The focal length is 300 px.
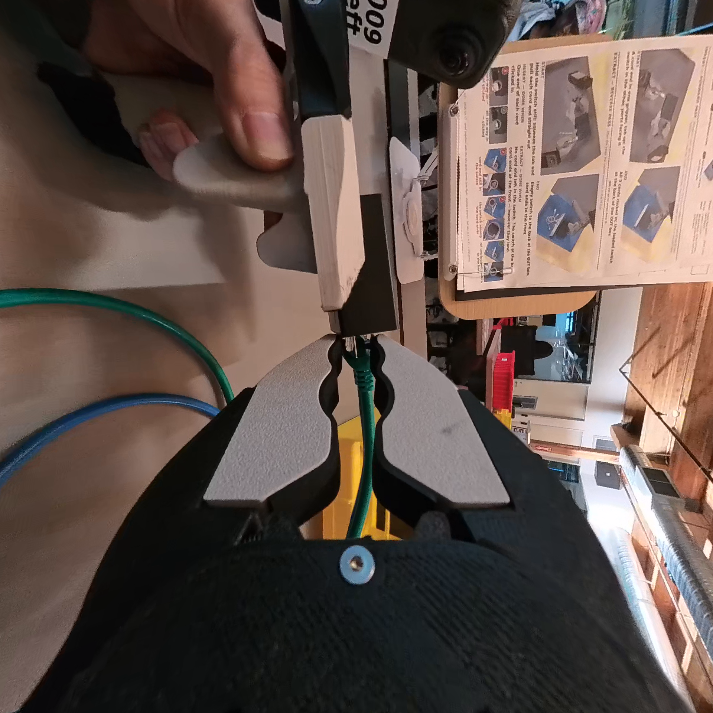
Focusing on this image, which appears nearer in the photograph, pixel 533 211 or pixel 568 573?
pixel 568 573

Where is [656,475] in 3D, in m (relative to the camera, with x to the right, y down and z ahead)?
(4.353, 1.722, 4.343)

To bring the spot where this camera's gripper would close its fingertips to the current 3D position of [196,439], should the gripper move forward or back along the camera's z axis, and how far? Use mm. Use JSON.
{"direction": "back", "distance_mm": 67}

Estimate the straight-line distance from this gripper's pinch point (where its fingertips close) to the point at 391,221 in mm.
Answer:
409

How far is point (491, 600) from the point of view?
0.046m

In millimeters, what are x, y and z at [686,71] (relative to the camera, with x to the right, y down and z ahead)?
(421, -364, 382)

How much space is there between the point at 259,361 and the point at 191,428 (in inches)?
2.87

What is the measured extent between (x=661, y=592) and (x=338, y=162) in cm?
775.3

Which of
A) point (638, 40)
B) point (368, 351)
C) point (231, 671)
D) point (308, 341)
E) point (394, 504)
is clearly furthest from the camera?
point (638, 40)

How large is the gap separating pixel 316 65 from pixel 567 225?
0.463 metres

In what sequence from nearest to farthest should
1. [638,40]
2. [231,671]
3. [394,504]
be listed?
1. [231,671]
2. [394,504]
3. [638,40]

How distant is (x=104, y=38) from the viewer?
0.116 m

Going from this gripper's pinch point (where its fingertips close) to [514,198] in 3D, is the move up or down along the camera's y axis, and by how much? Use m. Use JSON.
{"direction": "up", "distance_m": 0.209}

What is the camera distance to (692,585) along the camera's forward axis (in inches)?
122.76

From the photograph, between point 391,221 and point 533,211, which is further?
point 391,221

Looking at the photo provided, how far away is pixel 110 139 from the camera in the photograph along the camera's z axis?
14.0 cm

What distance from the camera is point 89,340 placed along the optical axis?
14.8 centimetres

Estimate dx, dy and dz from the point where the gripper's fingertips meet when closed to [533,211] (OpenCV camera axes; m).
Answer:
(0.245, -0.194, 0.271)

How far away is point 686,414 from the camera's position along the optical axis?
14.013ft

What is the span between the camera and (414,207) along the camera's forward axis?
54.7 cm

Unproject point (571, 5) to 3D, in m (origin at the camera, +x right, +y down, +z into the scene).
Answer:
(1.230, -2.007, 1.709)

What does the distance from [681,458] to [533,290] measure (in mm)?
6322

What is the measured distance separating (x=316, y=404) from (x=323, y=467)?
22 millimetres

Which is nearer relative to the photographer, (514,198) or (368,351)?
(368,351)

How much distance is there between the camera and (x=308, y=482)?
0.224 ft

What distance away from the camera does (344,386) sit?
373 mm

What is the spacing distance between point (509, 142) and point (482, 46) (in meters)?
0.320
